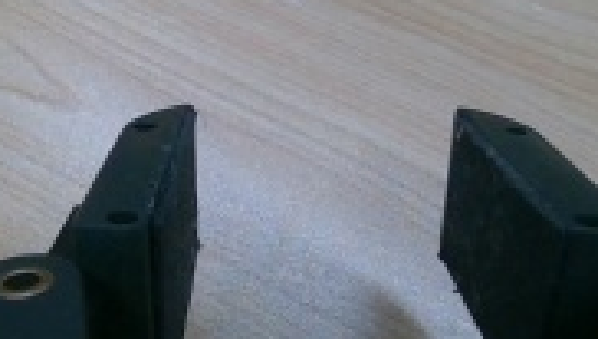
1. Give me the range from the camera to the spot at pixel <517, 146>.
0.089 m.
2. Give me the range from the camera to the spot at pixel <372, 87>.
0.144 m.
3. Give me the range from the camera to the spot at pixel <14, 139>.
0.130 m.
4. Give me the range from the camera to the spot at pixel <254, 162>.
0.132 m.
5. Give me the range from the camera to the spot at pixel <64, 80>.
0.138 m.
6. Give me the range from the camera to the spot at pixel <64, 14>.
0.147 m.
